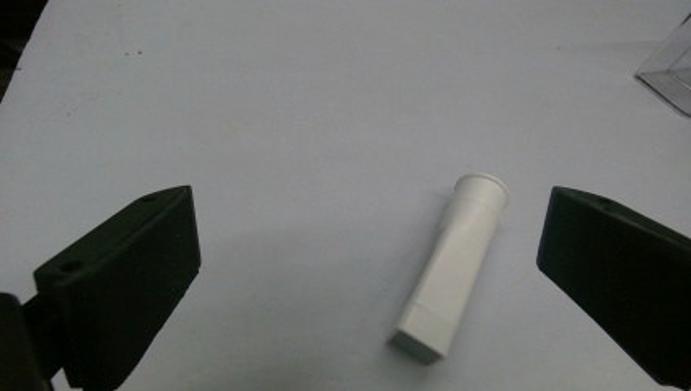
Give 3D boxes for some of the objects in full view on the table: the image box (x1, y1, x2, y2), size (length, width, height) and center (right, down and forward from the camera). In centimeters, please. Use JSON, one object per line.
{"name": "white plastic tube", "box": [390, 174, 508, 363], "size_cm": [8.8, 2.3, 2.6], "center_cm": [4.7, 2.9, 15.6]}

